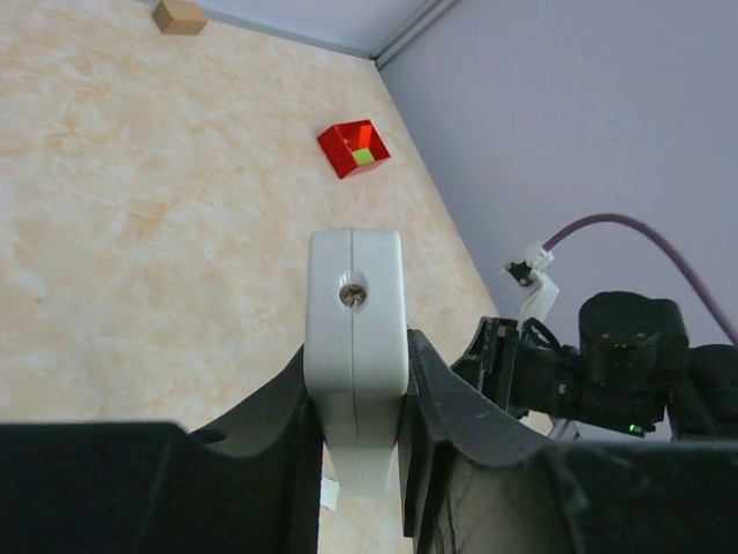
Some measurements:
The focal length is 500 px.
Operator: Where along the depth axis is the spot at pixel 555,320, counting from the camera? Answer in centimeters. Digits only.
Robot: 84
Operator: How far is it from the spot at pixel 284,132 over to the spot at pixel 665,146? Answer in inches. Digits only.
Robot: 21
